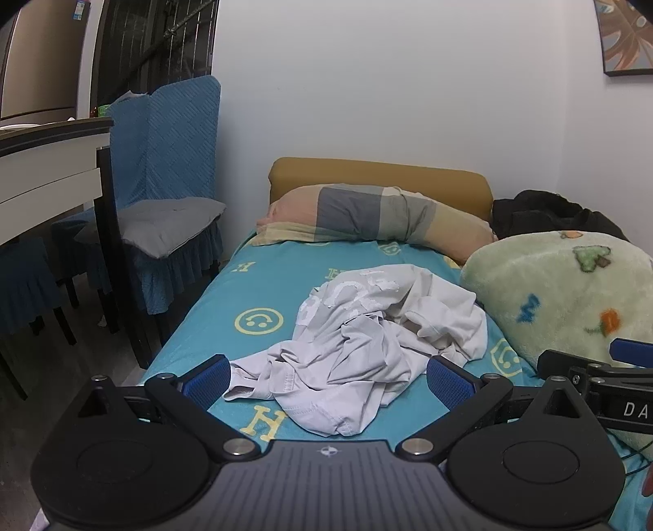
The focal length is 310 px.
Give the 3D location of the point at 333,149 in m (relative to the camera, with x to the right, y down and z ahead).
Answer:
(0.015, -0.524, 1.102)

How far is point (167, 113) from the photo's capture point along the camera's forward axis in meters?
0.923

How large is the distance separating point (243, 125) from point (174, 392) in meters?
1.263

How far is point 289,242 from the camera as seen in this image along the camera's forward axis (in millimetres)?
737

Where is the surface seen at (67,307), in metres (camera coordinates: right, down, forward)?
(-1.263, 0.110, 1.062)

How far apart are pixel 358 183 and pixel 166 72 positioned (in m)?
1.165

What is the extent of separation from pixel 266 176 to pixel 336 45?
61.6 centimetres

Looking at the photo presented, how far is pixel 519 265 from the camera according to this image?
449 mm

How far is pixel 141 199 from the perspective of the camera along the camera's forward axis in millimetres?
1123

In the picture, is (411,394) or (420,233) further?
(420,233)

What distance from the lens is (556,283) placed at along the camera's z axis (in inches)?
15.35

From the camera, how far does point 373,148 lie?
1084mm

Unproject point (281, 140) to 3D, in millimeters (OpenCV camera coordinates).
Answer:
(-190, -573, 1107)

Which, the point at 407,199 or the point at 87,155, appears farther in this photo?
the point at 407,199

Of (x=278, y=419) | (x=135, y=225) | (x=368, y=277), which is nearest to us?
(x=278, y=419)

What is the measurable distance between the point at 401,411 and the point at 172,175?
1119mm

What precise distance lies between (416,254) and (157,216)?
769 mm

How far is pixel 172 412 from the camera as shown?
0.230ft

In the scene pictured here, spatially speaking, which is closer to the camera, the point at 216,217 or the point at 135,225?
the point at 135,225

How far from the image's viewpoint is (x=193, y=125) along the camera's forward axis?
0.921m

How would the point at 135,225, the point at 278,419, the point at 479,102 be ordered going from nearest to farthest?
the point at 278,419 < the point at 135,225 < the point at 479,102

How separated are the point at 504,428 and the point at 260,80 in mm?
1310

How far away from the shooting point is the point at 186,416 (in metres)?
0.069
